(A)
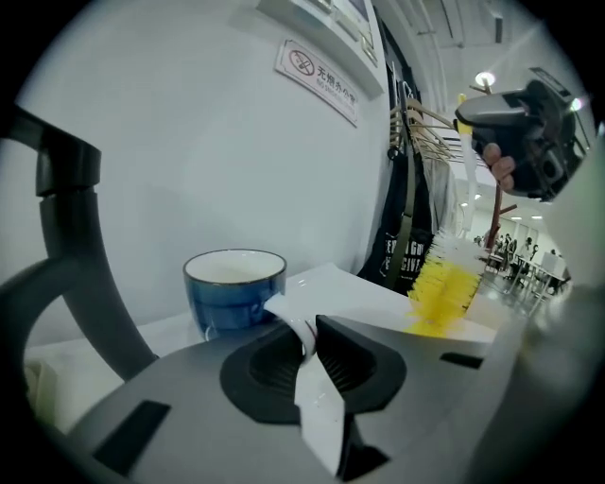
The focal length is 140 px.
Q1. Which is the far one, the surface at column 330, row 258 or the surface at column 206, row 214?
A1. the surface at column 330, row 258

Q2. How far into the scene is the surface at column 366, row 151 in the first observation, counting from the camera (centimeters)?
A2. about 36.1 cm

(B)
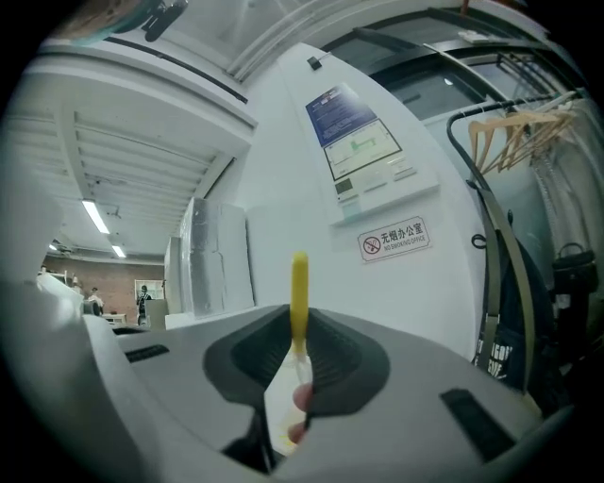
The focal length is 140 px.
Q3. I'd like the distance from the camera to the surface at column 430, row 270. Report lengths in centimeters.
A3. about 37.1 cm

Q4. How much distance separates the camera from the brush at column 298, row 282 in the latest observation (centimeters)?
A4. about 10.6 cm

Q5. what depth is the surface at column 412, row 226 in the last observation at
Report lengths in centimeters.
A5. about 42.5 cm

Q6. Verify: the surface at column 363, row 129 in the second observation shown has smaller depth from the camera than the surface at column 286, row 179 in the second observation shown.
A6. yep

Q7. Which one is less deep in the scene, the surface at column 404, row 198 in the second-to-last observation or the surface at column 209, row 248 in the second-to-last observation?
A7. the surface at column 209, row 248 in the second-to-last observation

